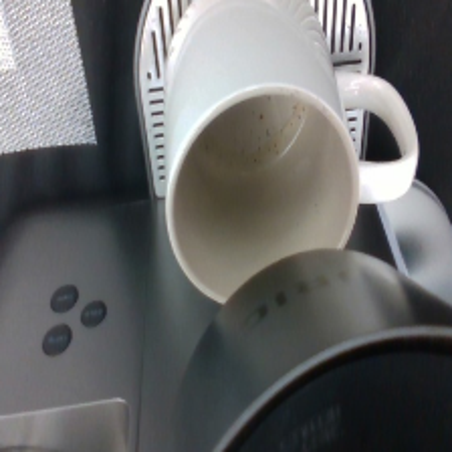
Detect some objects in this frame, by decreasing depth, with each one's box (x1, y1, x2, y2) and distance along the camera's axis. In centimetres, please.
- silver textured sheet: [0, 0, 97, 153], 32.8 cm
- white mug: [165, 0, 418, 303], 32.5 cm
- metal drip tray: [135, 0, 375, 198], 30.0 cm

